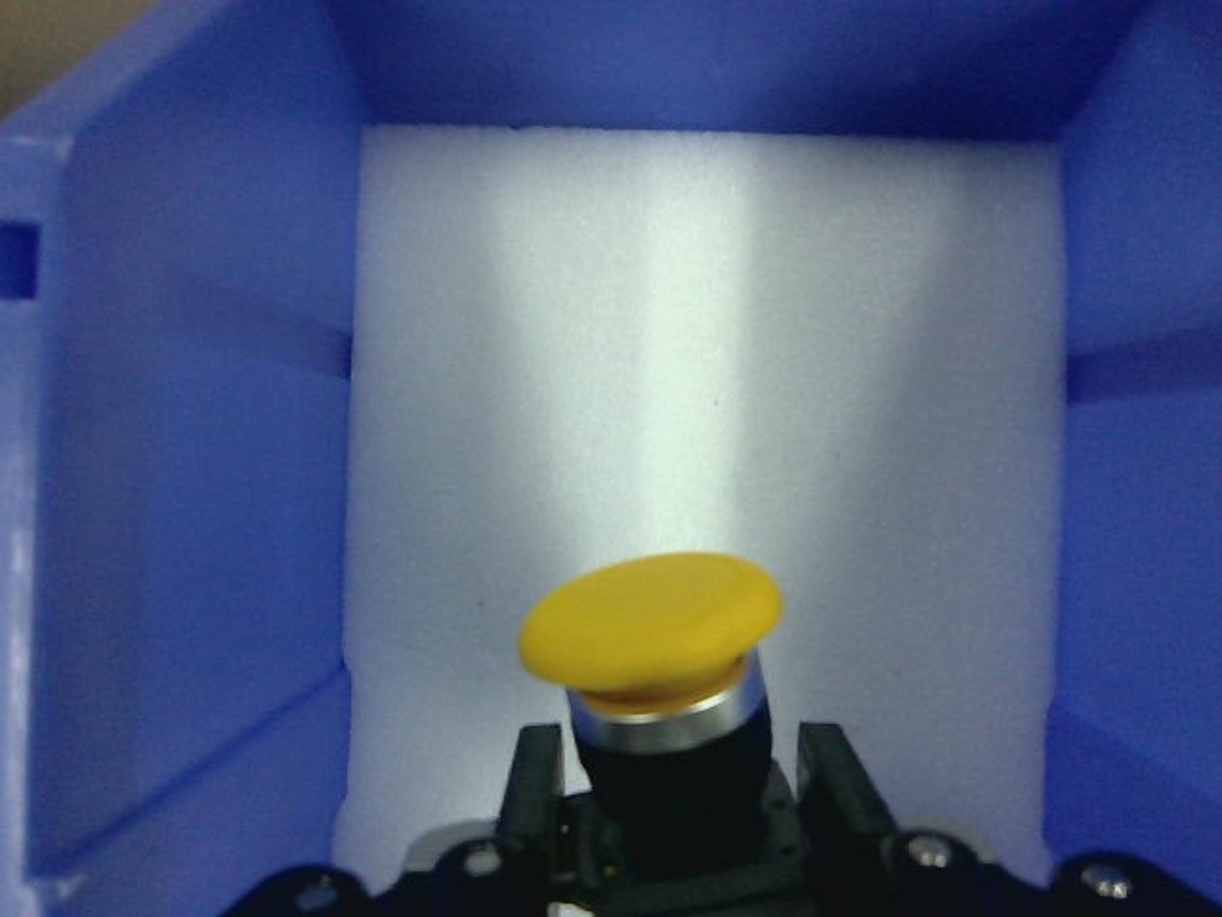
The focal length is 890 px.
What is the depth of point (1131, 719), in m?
0.182
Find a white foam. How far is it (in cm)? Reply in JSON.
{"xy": [766, 348], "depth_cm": 21.8}
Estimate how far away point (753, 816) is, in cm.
13.4
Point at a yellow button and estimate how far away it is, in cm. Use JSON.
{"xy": [659, 625], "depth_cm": 12.7}
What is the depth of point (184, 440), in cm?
14.4
